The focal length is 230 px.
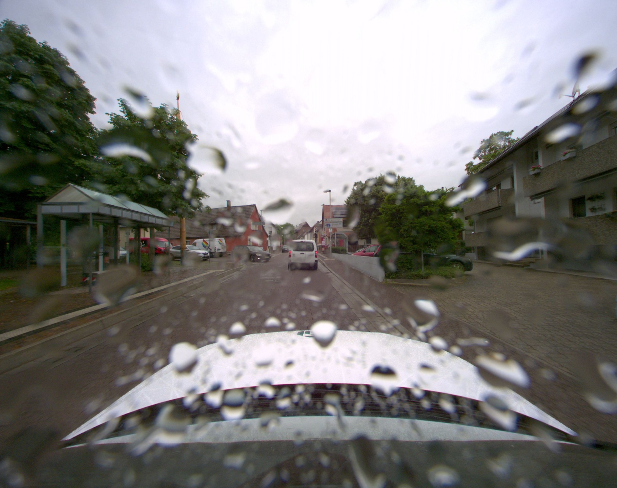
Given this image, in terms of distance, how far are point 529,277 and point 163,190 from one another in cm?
1656

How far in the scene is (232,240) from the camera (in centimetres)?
3452

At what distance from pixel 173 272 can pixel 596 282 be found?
17.1 m

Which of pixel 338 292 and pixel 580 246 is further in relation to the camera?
pixel 580 246

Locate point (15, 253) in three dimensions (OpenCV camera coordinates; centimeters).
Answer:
(-1952, 61, 1581)

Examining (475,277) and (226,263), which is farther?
(226,263)

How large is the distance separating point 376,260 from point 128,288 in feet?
28.1

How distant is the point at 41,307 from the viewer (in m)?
5.23

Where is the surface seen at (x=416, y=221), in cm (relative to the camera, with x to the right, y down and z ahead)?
(380, -79, 805)

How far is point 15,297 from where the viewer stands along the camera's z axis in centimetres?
645

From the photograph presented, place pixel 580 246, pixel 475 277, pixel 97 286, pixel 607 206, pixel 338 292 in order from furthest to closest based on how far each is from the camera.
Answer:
pixel 580 246
pixel 607 206
pixel 475 277
pixel 97 286
pixel 338 292

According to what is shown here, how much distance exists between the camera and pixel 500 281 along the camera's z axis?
831 centimetres

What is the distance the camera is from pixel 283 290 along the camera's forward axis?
741 cm

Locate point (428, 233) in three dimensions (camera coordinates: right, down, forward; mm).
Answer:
(4768, -427, 9057)

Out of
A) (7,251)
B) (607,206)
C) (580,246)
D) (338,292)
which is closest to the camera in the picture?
(338,292)

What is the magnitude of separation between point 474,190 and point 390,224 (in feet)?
59.4

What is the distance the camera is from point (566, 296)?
565 cm

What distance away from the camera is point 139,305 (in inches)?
222

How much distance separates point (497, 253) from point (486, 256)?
6.20 ft

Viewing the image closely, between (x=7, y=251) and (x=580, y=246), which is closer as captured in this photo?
(x=580, y=246)

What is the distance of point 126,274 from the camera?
9994mm

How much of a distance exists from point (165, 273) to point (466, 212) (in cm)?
2421

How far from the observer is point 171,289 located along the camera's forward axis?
288 inches
